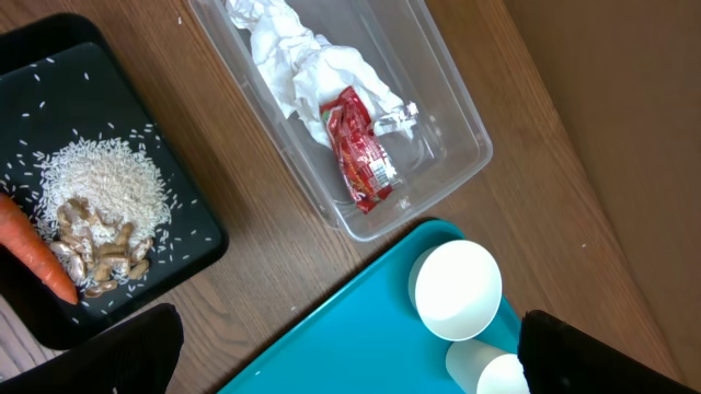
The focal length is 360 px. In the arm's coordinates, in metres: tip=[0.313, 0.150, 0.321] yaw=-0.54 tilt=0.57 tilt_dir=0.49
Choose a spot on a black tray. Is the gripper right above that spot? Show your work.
Black tray: pixel (91, 102)
Where the gripper would land: (260, 233)
Offset right in the image ~ -0.170 m
Offset up in the image ~ 0.135 m
Image right, in the arm's axes = (cos(yaw), sin(yaw)) = (cos(-0.54), sin(-0.54)) = (0.858, -0.514)
Image up, in the arm's axes = (-sin(yaw), cos(yaw)) = (0.514, 0.858)
Move = offset right * image right + offset up * image up = -0.170 * (0.858, -0.514) + 0.135 * (0.514, 0.858) = (-0.076, 0.203) m
Goal = tip + move = (0.313, 0.150) + (-0.076, 0.203) = (0.237, 0.353) m
Length of the move = sqrt((-0.076)**2 + 0.203**2) = 0.217 m
Lined up (within 0.02 m)? 0.217 >= 0.02, so no
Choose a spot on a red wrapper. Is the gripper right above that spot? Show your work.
Red wrapper: pixel (368, 171)
Where the gripper would land: (260, 233)
Offset right in the image ~ 0.118 m
Offset up in the image ~ 0.073 m
Image right, in the arm's axes = (cos(yaw), sin(yaw)) = (cos(-0.54), sin(-0.54)) = (0.858, -0.514)
Image up, in the arm's axes = (-sin(yaw), cos(yaw)) = (0.514, 0.858)
Move = offset right * image right + offset up * image up = 0.118 * (0.858, -0.514) + 0.073 * (0.514, 0.858) = (0.139, 0.002) m
Goal = tip + move = (0.313, 0.150) + (0.139, 0.002) = (0.452, 0.152) m
Length of the move = sqrt(0.139**2 + 0.002**2) = 0.139 m
Lined up (within 0.02 m)? 0.139 >= 0.02, so no
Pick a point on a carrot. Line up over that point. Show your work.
Carrot: pixel (20, 239)
Where the gripper would land: (260, 233)
Offset right in the image ~ -0.218 m
Offset up in the image ~ -0.002 m
Image right, in the arm's axes = (cos(yaw), sin(yaw)) = (cos(-0.54), sin(-0.54)) = (0.858, -0.514)
Image up, in the arm's axes = (-sin(yaw), cos(yaw)) = (0.514, 0.858)
Move = offset right * image right + offset up * image up = -0.218 * (0.858, -0.514) + (-0.002) * (0.514, 0.858) = (-0.188, 0.110) m
Goal = tip + move = (0.313, 0.150) + (-0.188, 0.110) = (0.125, 0.260) m
Length of the move = sqrt((-0.188)**2 + 0.110**2) = 0.218 m
Lined up to begin with (within 0.02 m)? 0.218 >= 0.02, so no
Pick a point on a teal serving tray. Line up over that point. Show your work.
Teal serving tray: pixel (362, 348)
Where the gripper would land: (260, 233)
Offset right in the image ~ 0.124 m
Offset up in the image ~ -0.143 m
Image right, in the arm's axes = (cos(yaw), sin(yaw)) = (cos(-0.54), sin(-0.54)) = (0.858, -0.514)
Image up, in the arm's axes = (-sin(yaw), cos(yaw)) = (0.514, 0.858)
Move = offset right * image right + offset up * image up = 0.124 * (0.858, -0.514) + (-0.143) * (0.514, 0.858) = (0.033, -0.186) m
Goal = tip + move = (0.313, 0.150) + (0.033, -0.186) = (0.346, -0.036) m
Length of the move = sqrt(0.033**2 + (-0.186)**2) = 0.189 m
Lined up to begin with (within 0.02 m)? 0.189 >= 0.02, so no
